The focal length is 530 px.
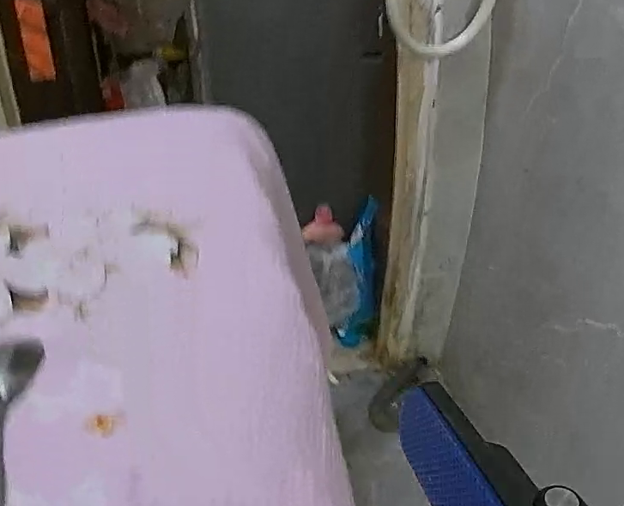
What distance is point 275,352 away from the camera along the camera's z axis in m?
0.229

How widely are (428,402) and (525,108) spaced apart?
0.727m

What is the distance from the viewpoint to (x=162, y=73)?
5.453 ft

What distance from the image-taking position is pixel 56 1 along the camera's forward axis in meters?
1.263

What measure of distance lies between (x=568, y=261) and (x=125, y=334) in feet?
2.052

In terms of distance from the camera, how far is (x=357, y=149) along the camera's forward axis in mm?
1300

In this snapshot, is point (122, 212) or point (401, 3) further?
point (401, 3)

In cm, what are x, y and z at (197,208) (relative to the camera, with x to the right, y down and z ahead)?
(-7.2, -2.8, 32.8)

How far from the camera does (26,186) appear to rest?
358mm

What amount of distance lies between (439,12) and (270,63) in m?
0.475

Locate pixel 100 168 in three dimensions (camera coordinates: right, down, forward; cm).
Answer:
(-15.9, -6.5, 37.6)

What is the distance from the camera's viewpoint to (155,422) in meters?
0.188

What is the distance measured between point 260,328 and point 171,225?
10.6cm

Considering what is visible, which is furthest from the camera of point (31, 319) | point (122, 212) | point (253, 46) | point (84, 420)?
point (253, 46)

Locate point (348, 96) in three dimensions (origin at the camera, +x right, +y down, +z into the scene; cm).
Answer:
(9.5, -36.6, 121.6)

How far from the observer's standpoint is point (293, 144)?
4.102ft

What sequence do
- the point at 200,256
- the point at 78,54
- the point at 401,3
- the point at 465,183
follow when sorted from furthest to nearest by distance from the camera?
the point at 78,54
the point at 465,183
the point at 401,3
the point at 200,256

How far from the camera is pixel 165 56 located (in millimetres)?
1783

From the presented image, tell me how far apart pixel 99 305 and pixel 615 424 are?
0.614 m

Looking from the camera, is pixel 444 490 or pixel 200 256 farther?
pixel 200 256

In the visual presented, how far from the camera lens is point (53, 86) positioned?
1.382 m

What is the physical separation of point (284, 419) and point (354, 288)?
1.043 meters

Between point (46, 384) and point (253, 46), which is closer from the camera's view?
point (46, 384)
